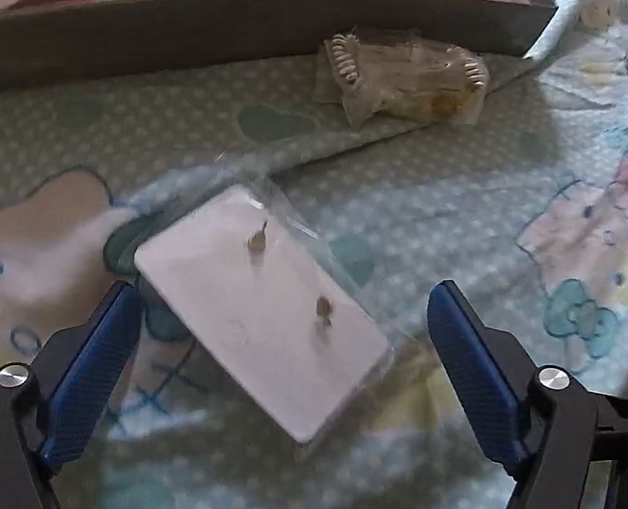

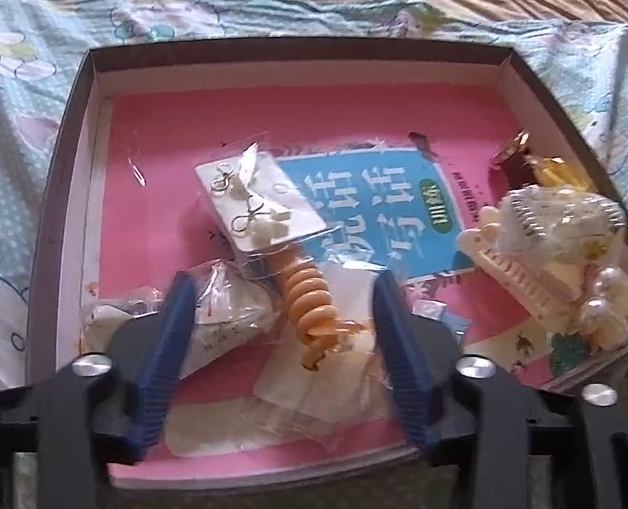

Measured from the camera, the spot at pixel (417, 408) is 8.1 centimetres away.
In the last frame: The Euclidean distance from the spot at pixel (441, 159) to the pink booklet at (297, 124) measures 9.0 centimetres.
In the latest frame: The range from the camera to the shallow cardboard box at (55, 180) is 16.8 centimetres.
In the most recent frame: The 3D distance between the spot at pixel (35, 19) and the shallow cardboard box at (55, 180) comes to 22.4 centimetres.
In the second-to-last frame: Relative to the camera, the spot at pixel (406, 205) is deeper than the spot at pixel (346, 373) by 3.4 centimetres.
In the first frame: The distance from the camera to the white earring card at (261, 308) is 10.9 centimetres.
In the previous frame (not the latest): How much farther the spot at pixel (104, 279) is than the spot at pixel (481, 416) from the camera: 3.1 centimetres.
